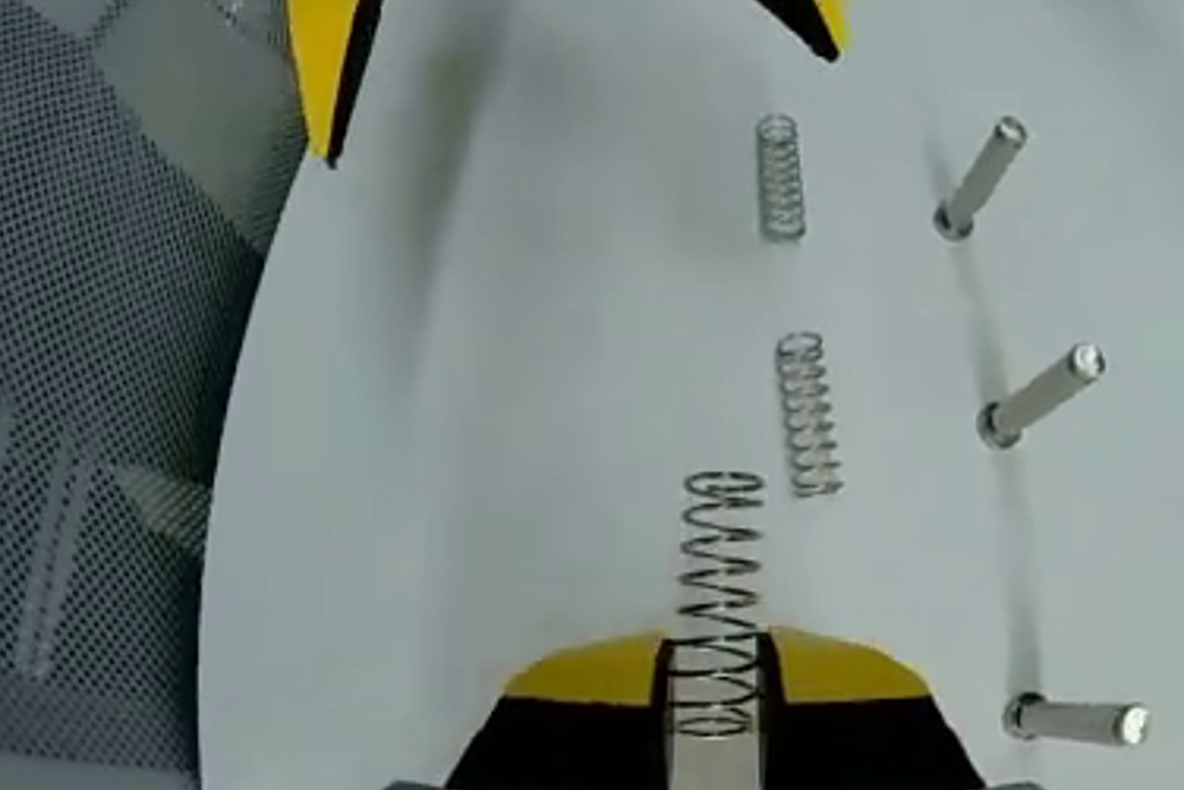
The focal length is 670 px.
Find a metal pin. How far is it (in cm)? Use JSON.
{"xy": [958, 215], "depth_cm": 24.1}
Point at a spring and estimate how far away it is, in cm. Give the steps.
Position in the image: (804, 372)
Edge pixels: (796, 335), (817, 494)
Span in pixels = √((817 − 796)² + (494 − 335)²) = 160 px
Real span ≈ 5.4 cm
Distance from the camera = focal length × real span ÷ span in pixels = 670 × 5.4 ÷ 160 = 22.6 cm
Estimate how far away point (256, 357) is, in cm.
20.2
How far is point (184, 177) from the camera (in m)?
0.204
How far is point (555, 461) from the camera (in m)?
0.198
